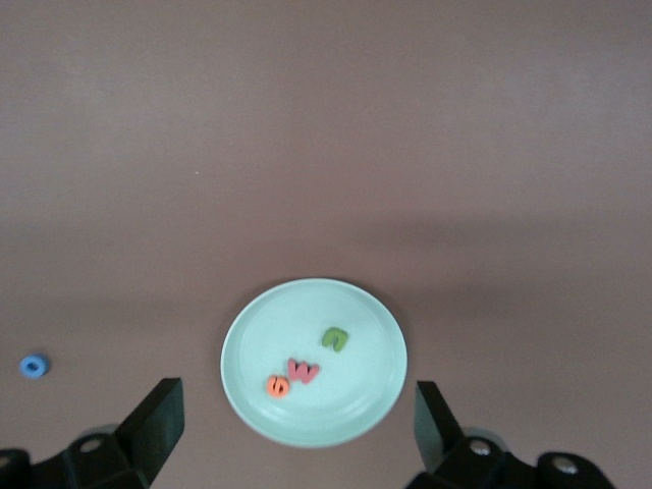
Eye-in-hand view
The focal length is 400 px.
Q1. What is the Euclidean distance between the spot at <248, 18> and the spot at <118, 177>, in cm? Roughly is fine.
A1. approx. 20 cm

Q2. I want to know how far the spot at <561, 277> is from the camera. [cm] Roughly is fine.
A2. approx. 44 cm

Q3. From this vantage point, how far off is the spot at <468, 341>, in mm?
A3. approx. 448 mm

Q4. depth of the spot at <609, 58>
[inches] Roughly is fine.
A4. approx. 15 in

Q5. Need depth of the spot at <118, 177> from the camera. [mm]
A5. approx. 392 mm

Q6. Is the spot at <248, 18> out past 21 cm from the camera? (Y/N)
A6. Y

